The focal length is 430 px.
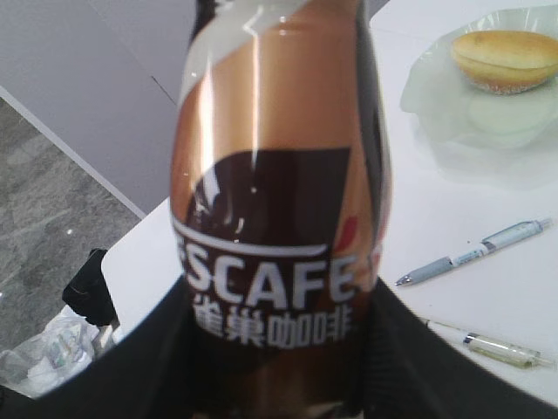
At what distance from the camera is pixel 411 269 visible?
16.80 inches

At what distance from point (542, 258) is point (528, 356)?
0.300ft

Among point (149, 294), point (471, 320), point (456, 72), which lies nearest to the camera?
point (471, 320)

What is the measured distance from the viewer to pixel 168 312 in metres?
0.09

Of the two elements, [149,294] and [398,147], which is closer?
[398,147]

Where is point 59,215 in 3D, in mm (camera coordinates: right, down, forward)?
(-1472, 150, 2872)

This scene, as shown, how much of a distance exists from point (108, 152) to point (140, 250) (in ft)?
1.79

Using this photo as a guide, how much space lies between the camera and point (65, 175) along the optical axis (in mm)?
3218

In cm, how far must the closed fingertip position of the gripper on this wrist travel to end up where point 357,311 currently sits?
3.5

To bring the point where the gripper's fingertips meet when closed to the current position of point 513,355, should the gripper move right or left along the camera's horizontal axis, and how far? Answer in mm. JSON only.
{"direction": "right", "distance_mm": 181}

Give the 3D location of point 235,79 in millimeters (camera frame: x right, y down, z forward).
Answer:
(-8, -20, 77)

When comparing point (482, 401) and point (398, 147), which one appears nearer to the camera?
point (482, 401)

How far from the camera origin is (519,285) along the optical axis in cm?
37.1

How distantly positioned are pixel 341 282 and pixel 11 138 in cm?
504.2

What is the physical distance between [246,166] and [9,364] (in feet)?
7.34

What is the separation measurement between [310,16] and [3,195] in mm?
4142

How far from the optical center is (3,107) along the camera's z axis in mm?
4717

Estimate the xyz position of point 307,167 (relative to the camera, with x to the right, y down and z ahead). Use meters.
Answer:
(0.005, -0.005, 0.077)

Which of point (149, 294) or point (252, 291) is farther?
point (149, 294)

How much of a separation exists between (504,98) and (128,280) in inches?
21.99

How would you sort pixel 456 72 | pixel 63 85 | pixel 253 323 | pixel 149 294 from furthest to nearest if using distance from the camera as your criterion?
pixel 63 85
pixel 149 294
pixel 456 72
pixel 253 323

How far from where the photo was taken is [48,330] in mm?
1942

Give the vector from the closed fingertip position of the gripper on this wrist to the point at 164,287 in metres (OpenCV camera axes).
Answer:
(-0.159, 0.105, 0.468)

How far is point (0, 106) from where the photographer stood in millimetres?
4717

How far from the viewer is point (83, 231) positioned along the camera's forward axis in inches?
102.04

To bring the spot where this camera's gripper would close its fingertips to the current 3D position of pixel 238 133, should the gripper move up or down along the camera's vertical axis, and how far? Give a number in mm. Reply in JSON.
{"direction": "up", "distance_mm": 36}

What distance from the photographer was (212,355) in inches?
3.52
